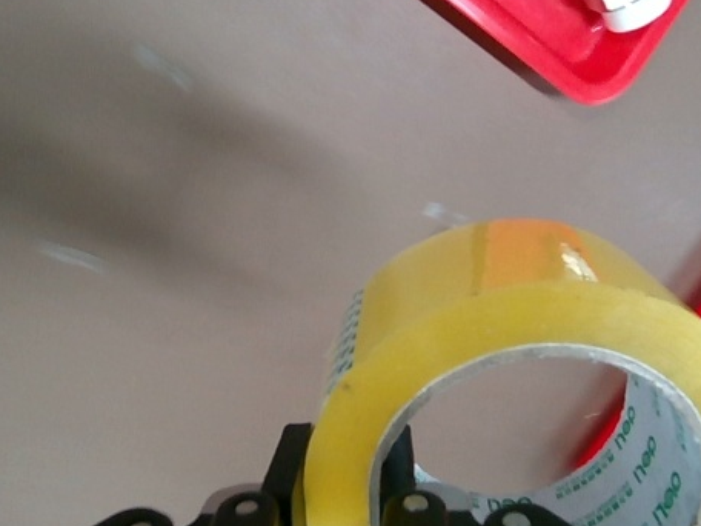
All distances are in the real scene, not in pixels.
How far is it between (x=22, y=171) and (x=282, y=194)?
0.149 m

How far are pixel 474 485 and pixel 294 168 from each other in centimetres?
36.6

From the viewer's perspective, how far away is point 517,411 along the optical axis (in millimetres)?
546

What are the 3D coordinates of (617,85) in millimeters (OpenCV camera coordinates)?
(182, -121, 391)

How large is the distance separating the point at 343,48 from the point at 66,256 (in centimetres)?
21.1

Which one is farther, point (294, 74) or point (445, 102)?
point (445, 102)

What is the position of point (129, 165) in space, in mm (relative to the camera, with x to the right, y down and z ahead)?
(-130, -58, 358)

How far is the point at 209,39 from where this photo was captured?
33.8 centimetres

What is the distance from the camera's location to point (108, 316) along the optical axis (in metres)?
0.397

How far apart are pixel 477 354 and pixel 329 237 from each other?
0.977ft

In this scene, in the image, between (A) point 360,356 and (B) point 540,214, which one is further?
(B) point 540,214

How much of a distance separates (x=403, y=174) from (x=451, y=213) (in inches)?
2.00

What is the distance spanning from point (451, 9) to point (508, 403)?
0.343 m

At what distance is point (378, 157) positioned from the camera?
0.398 meters

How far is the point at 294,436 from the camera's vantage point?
0.156m

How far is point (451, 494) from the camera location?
0.568 feet

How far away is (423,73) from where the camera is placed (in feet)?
1.245

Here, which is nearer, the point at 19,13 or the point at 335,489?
the point at 335,489

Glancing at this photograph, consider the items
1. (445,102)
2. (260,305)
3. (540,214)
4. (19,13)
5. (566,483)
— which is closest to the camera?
(566,483)

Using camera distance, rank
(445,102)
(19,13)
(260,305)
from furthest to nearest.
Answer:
(260,305) → (445,102) → (19,13)

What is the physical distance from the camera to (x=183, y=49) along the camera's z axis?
0.337 metres

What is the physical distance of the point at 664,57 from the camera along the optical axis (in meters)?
0.425

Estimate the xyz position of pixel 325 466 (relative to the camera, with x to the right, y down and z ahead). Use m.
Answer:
(-0.005, 0.045, 0.134)
